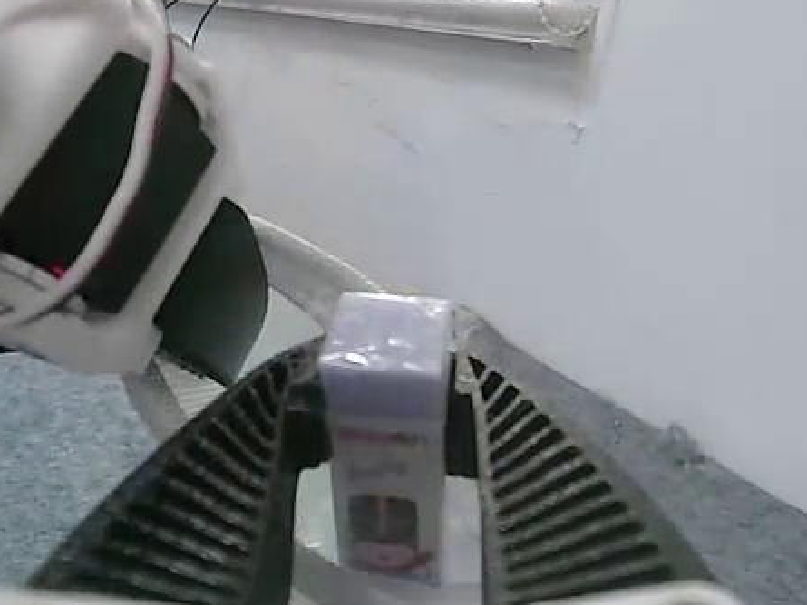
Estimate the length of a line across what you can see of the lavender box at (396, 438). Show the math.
Real size ≈ 1.8 cm
Edge pixels: (328, 434), (446, 441)
Size in pixels = √((446 − 328)² + (441 − 434)²) = 118 px
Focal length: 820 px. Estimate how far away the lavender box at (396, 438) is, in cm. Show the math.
Depth = focal length × real size / size in pixels = 820 × 1.8 / 118 = 12.5 cm
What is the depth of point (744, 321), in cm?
50.3
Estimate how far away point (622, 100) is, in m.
0.584
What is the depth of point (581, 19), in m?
0.610
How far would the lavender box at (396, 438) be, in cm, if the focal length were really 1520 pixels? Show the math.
Depth = focal length × real size / size in pixels = 1520 × 1.8 / 118 = 23.2 cm
